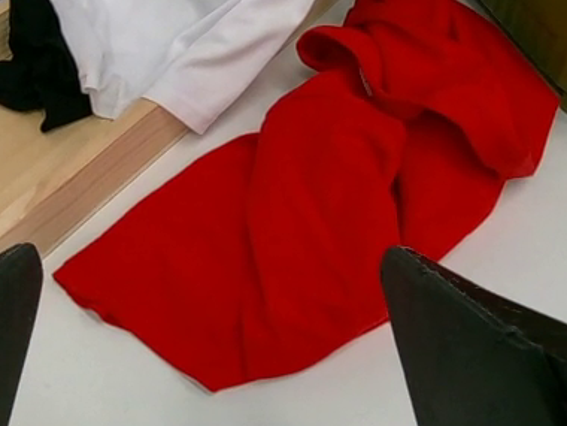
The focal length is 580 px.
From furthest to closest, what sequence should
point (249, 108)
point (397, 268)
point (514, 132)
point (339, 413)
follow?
point (249, 108) → point (514, 132) → point (339, 413) → point (397, 268)

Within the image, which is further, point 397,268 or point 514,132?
point 514,132

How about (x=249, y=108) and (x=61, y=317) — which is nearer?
(x=61, y=317)

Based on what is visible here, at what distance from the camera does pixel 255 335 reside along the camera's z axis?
14.44 inches

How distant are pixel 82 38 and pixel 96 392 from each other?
297mm

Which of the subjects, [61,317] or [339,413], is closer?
[339,413]

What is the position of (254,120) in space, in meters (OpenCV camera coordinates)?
(-0.026, -0.080, 0.501)

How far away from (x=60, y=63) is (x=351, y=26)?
0.258 m

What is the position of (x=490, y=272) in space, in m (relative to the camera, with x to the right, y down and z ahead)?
(0.140, 0.040, 0.413)

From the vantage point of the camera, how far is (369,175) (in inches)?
15.06

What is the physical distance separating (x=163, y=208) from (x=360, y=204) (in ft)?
0.509

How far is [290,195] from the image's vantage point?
15.60 inches

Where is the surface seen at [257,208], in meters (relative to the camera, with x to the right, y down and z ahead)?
(-0.019, -0.003, 0.401)

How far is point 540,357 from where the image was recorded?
3.31 inches

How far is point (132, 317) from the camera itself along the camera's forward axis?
1.298ft

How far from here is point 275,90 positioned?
0.522 meters

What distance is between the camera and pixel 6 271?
120mm

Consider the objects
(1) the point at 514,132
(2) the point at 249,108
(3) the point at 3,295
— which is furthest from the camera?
(2) the point at 249,108

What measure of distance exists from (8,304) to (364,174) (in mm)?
288

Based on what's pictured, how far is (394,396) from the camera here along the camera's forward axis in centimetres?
36.7

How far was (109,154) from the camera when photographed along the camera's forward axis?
1.421 ft
